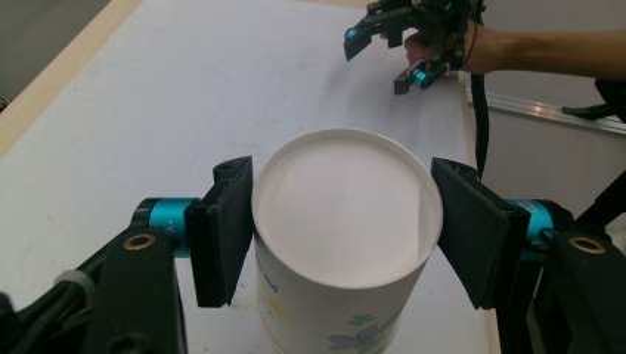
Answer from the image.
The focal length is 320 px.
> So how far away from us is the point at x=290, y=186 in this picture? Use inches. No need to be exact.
3 in
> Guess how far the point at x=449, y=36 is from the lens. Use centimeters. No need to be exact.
33 cm
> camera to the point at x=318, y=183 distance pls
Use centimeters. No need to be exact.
9 cm
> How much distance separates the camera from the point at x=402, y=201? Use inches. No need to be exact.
3 in
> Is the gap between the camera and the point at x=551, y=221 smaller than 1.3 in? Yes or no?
no
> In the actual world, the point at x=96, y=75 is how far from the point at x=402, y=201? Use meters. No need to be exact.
0.48 m
